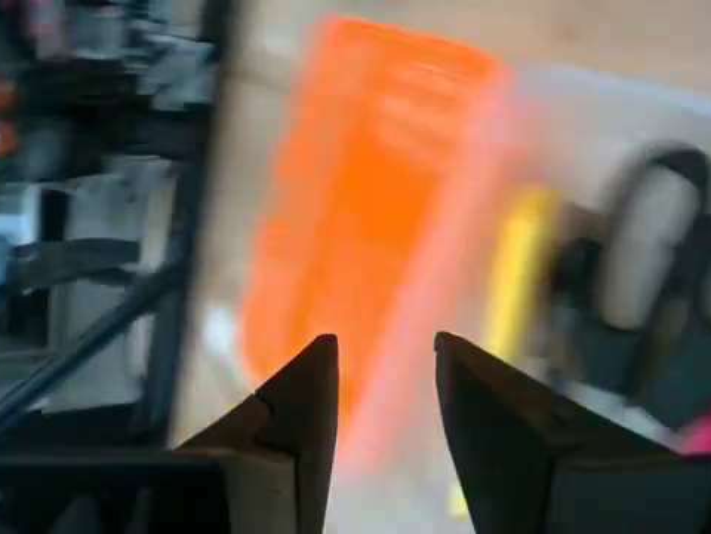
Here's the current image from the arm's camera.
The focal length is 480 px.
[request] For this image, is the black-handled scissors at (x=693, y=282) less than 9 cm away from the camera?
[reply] no
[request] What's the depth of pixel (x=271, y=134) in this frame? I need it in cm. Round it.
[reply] approx. 38 cm
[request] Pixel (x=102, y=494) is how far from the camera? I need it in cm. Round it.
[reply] approx. 3 cm
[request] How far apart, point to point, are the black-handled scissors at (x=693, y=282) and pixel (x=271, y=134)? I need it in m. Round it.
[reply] approx. 0.31 m
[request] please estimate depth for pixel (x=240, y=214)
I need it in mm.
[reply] approx. 426 mm
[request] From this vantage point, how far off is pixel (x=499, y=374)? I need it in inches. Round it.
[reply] approx. 3 in
